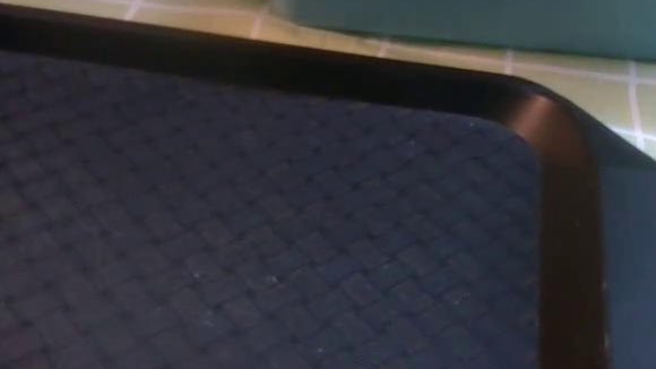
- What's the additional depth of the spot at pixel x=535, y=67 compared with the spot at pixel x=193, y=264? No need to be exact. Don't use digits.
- Ninety-three millimetres.
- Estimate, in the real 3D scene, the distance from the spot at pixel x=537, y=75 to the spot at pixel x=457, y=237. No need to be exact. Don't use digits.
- One hundred five millimetres.
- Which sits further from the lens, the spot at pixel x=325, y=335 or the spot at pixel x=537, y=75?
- The spot at pixel x=537, y=75.
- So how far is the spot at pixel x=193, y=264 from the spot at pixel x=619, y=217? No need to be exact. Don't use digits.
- One hundred twenty-two millimetres.
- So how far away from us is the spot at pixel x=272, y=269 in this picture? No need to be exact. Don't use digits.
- Two hundred ninety-nine millimetres.
